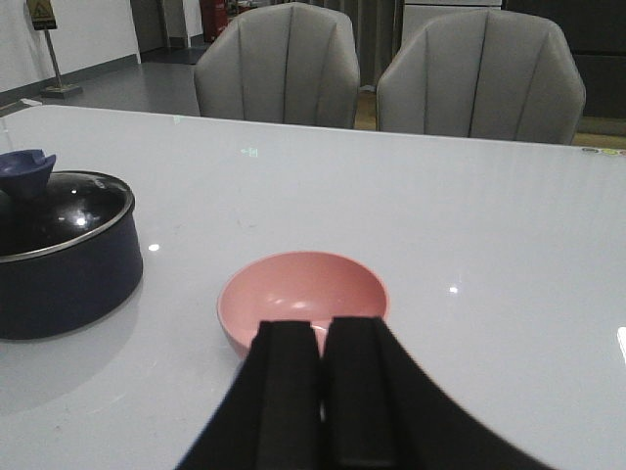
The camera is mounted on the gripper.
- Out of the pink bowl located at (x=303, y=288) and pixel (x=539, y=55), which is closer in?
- The pink bowl located at (x=303, y=288).
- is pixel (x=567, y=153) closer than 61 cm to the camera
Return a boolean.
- False
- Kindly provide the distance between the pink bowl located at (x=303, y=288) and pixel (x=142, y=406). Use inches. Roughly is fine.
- 6 in.
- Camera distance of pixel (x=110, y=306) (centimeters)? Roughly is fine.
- 45 cm.
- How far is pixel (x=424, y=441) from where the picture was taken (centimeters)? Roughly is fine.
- 7 cm.
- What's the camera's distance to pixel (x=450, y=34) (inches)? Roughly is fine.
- 49 in.
